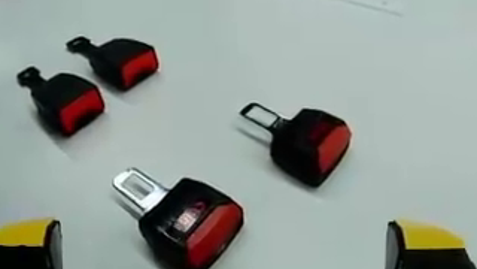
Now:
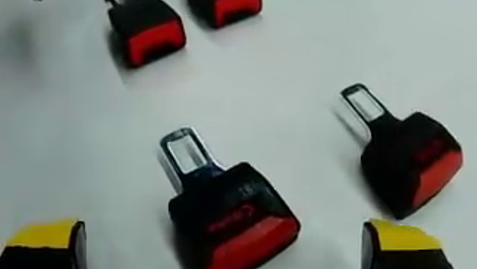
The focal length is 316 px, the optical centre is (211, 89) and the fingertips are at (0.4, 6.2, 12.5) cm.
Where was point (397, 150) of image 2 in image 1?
[294, 138]
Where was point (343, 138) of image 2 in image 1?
[250, 144]
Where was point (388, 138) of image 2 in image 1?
[285, 133]
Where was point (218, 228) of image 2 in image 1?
[184, 224]
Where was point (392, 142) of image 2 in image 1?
[291, 136]
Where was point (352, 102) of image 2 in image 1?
[250, 117]
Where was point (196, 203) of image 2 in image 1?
[159, 215]
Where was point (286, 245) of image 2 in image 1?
[240, 225]
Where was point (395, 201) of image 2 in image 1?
[307, 176]
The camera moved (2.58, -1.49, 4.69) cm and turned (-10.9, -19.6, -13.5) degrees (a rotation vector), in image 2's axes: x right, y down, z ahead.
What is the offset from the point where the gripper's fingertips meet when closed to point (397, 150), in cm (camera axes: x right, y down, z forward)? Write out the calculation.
Match in image 1: (294, 138)
Lens distortion: too large to triangulate
Depth by eye ≈ 14.0 cm
Right of the camera ≈ 9.5 cm
Down from the camera ≈ 3.1 cm
Offset = (right, down, depth) - fingertips = (9.5, 3.1, 14.0) - (0.4, 6.2, 12.5) = (9.1, -3.1, 1.5) cm
Is that point where the fingertips would close? no
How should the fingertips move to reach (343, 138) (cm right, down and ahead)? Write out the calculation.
Match in image 1: (250, 144)
Lens distortion: too large to triangulate
Depth by eye ≈ 17.8 cm
Right of the camera ≈ 8.0 cm
Down from the camera ≈ 2.9 cm
Offset = (right, down, depth) - fingertips = (8.0, 2.9, 17.8) - (0.4, 6.2, 12.5) = (7.6, -3.3, 5.3) cm
Is that point where the fingertips would close? no
